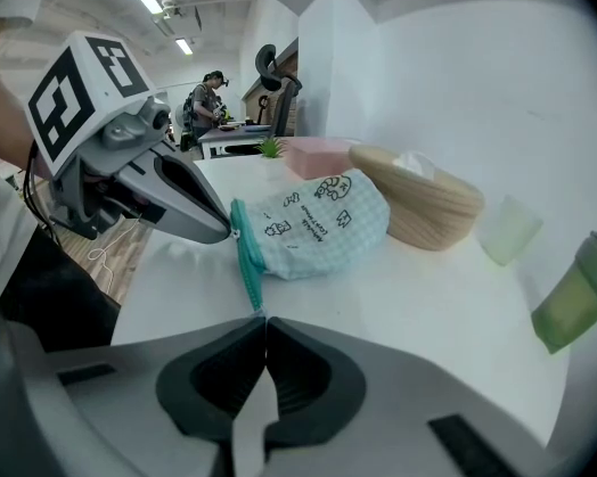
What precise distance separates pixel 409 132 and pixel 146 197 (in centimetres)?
68.9

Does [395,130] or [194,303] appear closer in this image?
[194,303]

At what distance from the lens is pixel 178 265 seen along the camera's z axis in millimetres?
148

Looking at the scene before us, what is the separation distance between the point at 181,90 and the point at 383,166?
509.2 centimetres

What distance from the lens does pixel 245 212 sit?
0.658 ft

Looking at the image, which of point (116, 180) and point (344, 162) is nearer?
point (116, 180)

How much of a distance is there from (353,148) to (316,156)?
100 mm

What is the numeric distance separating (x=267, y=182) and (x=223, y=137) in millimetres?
1150

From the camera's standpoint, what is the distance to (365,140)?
0.68m

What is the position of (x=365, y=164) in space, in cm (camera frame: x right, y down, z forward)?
(9.2, -9.8, 21.8)

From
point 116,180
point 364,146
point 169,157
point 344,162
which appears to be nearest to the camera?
point 116,180

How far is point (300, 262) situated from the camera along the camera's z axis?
0.16 metres

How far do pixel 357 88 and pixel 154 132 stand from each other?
0.75m

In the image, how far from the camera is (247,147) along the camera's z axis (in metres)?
1.29

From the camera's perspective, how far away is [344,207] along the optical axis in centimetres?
18.8

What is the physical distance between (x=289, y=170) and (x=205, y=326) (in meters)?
0.38

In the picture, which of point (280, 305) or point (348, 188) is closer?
point (280, 305)

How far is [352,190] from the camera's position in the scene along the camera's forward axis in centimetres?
18.5

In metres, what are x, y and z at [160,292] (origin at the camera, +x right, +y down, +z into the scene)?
(-0.123, 0.050, 0.122)

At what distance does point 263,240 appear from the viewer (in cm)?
17.0

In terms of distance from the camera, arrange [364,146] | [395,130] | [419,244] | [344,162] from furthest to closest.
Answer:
[395,130] > [344,162] > [364,146] > [419,244]

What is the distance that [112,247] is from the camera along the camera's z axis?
1.01 m

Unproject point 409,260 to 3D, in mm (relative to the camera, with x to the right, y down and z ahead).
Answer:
(138, 27, 199)
